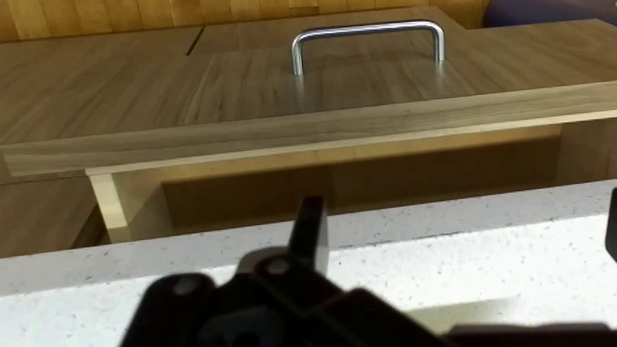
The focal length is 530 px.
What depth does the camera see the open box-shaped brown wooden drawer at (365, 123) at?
Around 31.5 cm
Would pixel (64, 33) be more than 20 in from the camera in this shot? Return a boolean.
True
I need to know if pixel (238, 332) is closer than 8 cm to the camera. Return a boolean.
False
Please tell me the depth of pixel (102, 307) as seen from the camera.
Around 30.2 cm
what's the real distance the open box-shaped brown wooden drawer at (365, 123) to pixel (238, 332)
Around 21.4 cm
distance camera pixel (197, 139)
Around 31.6 cm
